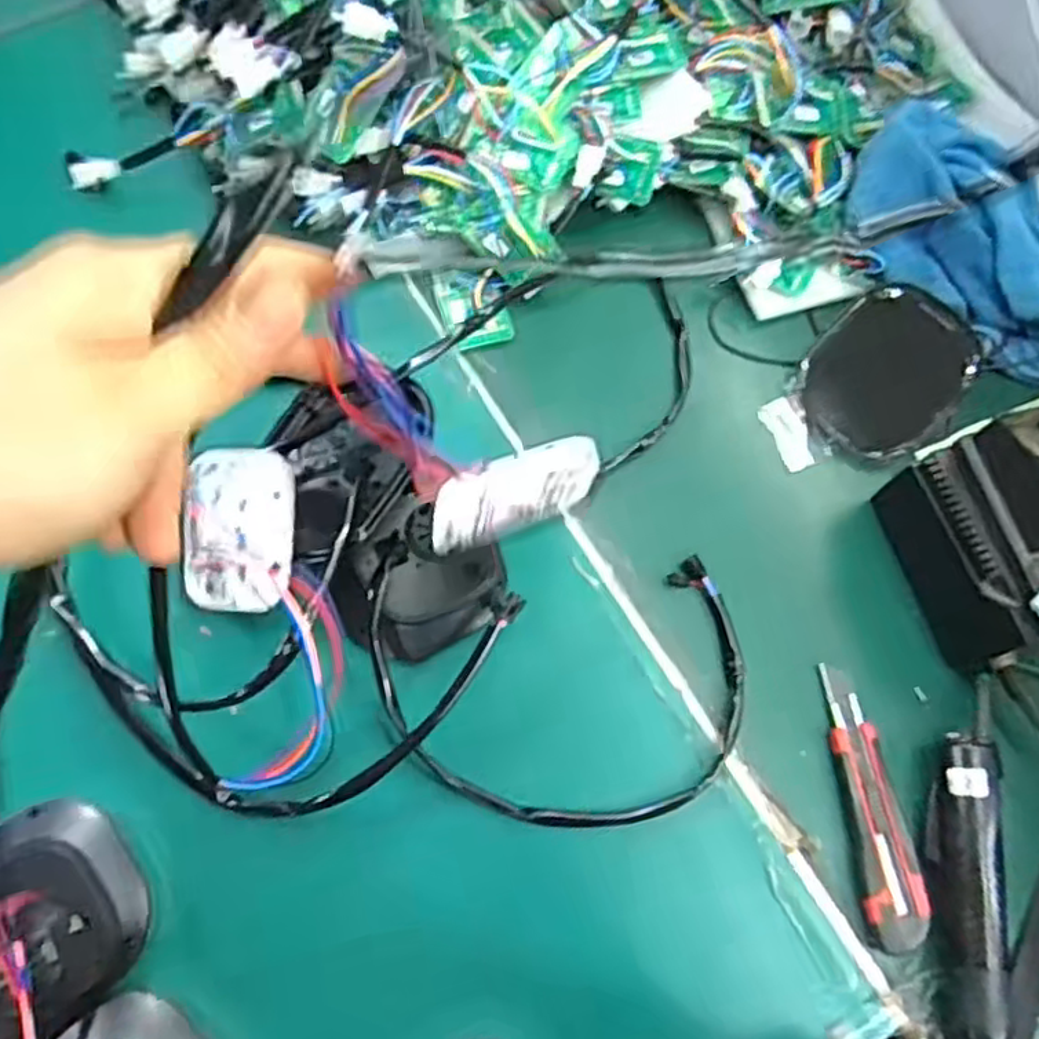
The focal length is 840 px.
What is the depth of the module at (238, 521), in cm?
55.8
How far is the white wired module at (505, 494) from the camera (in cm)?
51.6
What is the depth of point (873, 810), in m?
0.56
